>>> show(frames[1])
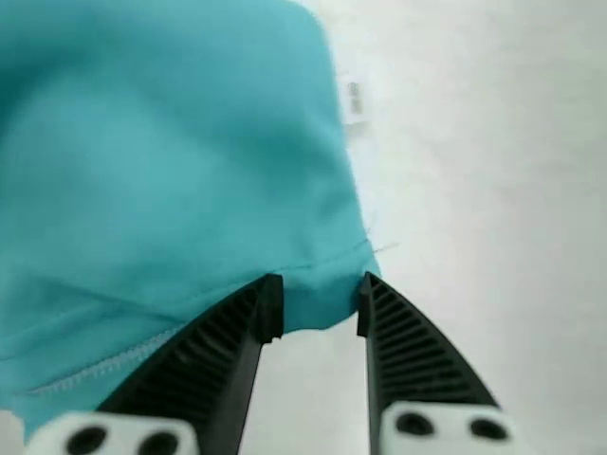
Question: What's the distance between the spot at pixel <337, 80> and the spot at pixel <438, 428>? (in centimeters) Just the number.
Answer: 10.1

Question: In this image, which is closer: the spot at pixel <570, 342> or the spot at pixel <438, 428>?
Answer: spot at pixel <438, 428>

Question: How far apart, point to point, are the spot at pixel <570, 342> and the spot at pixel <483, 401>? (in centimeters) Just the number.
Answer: 10.7

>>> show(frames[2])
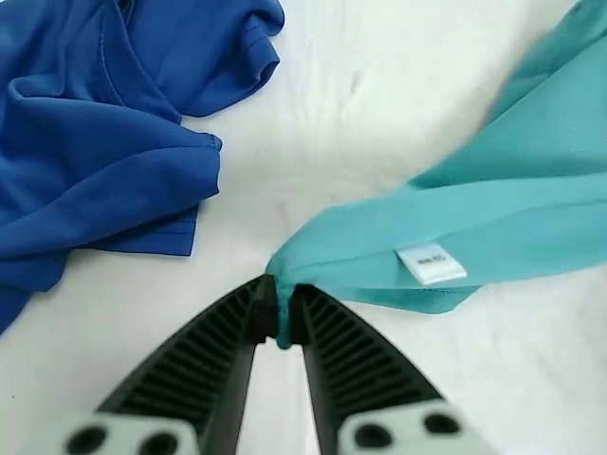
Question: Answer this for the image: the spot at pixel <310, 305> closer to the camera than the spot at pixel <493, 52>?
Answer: yes

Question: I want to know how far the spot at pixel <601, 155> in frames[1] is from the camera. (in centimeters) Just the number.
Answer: 14.0

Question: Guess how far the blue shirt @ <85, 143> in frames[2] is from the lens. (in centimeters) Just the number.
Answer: 19.5

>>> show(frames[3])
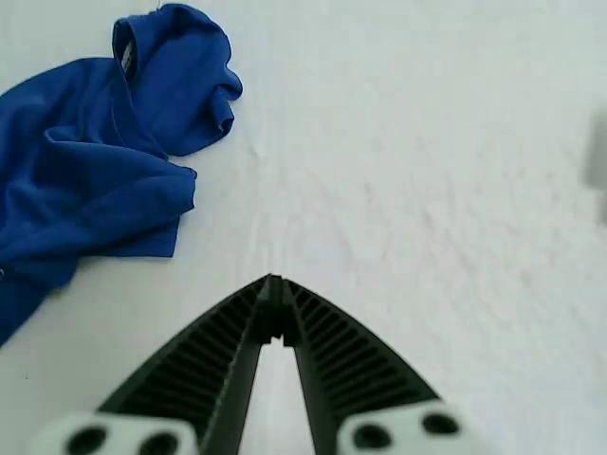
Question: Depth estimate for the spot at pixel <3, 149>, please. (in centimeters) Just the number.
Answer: 28.1

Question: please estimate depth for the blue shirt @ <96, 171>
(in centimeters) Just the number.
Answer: 27.7

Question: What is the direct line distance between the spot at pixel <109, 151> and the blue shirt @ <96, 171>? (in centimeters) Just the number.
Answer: 1.6

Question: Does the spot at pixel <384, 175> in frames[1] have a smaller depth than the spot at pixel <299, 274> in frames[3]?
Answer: yes

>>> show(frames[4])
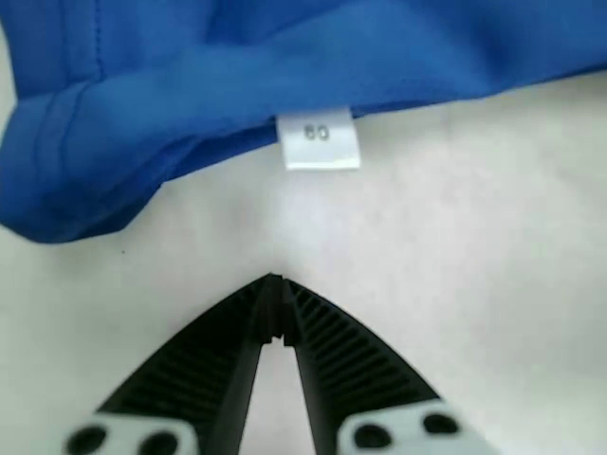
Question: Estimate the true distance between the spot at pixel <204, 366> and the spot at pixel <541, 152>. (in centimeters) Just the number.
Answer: 9.7

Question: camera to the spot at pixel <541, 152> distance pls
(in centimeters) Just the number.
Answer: 11.0

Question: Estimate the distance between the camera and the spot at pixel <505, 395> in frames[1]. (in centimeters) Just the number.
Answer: 17.4

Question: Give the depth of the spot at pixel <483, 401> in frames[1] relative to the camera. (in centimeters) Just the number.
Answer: 8.2

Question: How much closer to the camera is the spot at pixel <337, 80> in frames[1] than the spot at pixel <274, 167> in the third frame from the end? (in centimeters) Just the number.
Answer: 8.3

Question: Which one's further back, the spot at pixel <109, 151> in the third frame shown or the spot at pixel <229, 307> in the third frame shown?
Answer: spot at pixel <109, 151> in the third frame shown

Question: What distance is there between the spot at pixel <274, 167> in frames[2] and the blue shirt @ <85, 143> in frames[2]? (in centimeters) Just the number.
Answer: 8.7

